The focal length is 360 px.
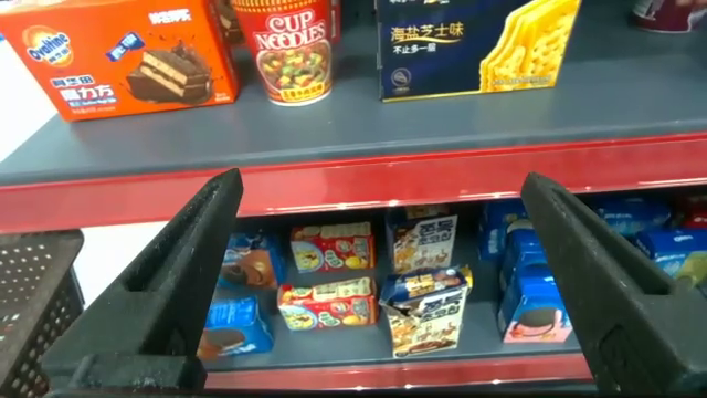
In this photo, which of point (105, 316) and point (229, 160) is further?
point (229, 160)

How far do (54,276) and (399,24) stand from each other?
363mm

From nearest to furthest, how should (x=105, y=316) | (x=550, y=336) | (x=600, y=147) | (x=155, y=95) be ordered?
(x=105, y=316)
(x=600, y=147)
(x=155, y=95)
(x=550, y=336)

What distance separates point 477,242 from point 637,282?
0.674m

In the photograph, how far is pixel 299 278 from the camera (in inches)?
27.78

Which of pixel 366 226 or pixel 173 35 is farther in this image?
pixel 366 226

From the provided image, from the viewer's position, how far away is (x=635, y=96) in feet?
1.056

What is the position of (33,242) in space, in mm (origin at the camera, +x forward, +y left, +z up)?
(331, 293, -35)

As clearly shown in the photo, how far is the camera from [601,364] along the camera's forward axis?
0.282 feet

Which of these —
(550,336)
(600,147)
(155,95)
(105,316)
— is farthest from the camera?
(550,336)

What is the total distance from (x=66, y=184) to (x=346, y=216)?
1.515ft

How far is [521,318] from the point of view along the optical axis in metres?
0.550

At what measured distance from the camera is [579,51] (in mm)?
397

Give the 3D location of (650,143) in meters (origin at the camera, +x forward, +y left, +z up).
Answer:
(0.284, -0.234, 0.049)

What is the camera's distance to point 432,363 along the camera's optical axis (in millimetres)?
587

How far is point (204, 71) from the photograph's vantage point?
341mm

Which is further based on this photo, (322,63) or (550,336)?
(550,336)

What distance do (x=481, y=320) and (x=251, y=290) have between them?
42.4cm

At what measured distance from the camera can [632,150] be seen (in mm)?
285

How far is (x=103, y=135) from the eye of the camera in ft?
1.140

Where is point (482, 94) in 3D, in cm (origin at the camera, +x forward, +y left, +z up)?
(34.2, -12.2, 10.4)

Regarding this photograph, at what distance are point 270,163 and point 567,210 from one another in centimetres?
23.8

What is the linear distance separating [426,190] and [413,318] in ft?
0.905
